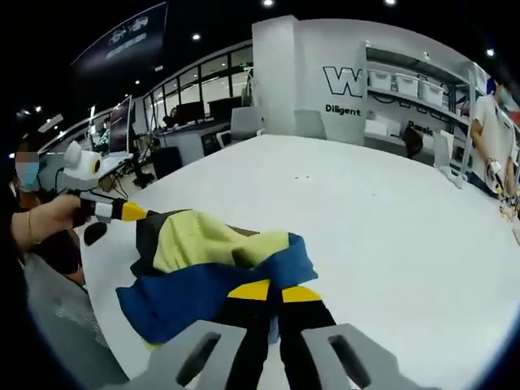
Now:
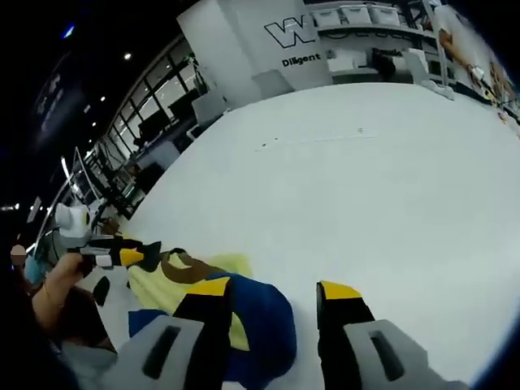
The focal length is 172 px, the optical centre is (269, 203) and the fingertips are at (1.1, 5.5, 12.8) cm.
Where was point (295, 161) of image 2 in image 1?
[316, 198]
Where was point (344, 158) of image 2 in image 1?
[355, 209]
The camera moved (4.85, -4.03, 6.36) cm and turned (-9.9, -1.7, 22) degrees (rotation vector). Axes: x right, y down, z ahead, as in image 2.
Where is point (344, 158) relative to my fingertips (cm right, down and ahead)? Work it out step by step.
Same point in image 1: (355, 209)
Lens distortion: too large to triangulate
Estimated depth ~ 26.8 cm
Right of the camera ~ 12.8 cm
Down from the camera ~ -7.8 cm
From the fingertips = (right, down, depth) - fingertips = (12.8, -7.8, 26.8) - (1.1, 5.5, 12.8) = (11.7, -13.3, 14.0) cm
If I closed now, would that point be between the fingertips? no
